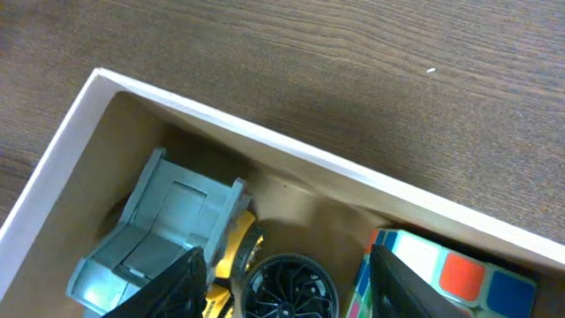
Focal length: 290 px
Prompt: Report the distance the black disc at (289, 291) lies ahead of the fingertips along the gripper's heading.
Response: Close to 3.7 centimeters.

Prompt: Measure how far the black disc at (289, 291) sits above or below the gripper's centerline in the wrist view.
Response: Jog 5.7 centimeters down.

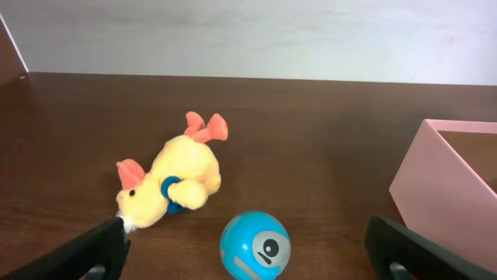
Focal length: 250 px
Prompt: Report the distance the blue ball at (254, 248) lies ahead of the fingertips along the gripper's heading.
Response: Close to 6.1 centimeters.

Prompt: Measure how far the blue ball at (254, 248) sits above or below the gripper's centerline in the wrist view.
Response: Jog 8.1 centimeters down.

